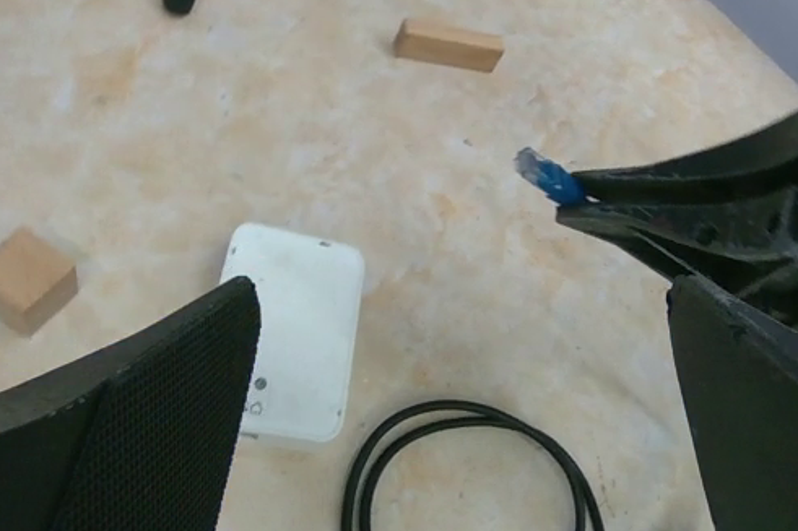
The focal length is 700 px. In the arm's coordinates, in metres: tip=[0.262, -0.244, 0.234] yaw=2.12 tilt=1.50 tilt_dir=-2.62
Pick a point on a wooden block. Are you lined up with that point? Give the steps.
Wooden block: at (20, 280)
Spot straight below the gripper: (285, 512)
Offset right in the picture: about -0.129 m
Offset up in the picture: about 0.073 m
Picture right, in the arm's axes = (cos(yaw), sin(yaw)) = (cos(2.12), sin(2.12)) = (-0.522, 0.853)
Picture up, in the arm's axes = (-sin(yaw), cos(yaw)) = (-0.853, -0.522)
Move = offset right * picture right + offset up * picture up = -0.129 * (-0.522, 0.853) + 0.073 * (-0.853, -0.522) = (0.005, -0.148) m
New position = tip + move = (0.262, -0.244) + (0.005, -0.148) = (0.267, -0.392) m
Length of the move = sqrt(0.005^2 + (-0.148)^2) = 0.148 m
Lined up (within 0.02 m)? 0.148 >= 0.02, so no
